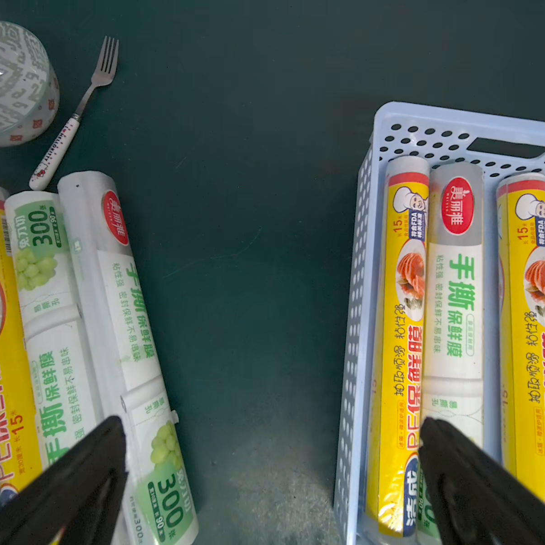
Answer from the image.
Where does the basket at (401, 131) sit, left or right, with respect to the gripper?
Right.
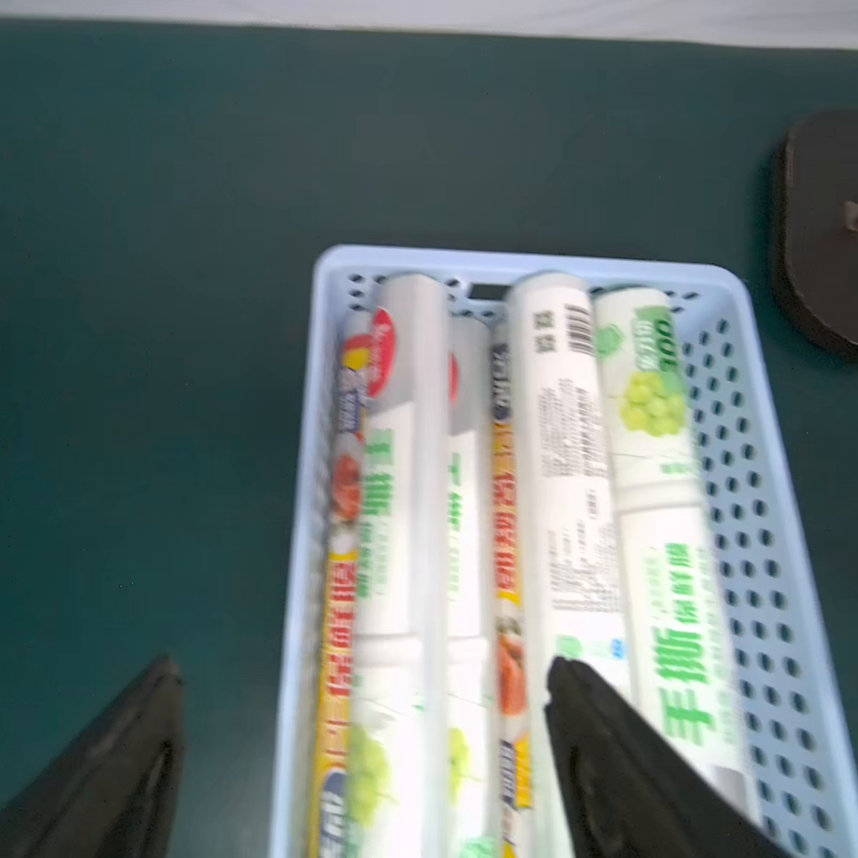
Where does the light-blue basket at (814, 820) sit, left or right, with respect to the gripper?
Right.
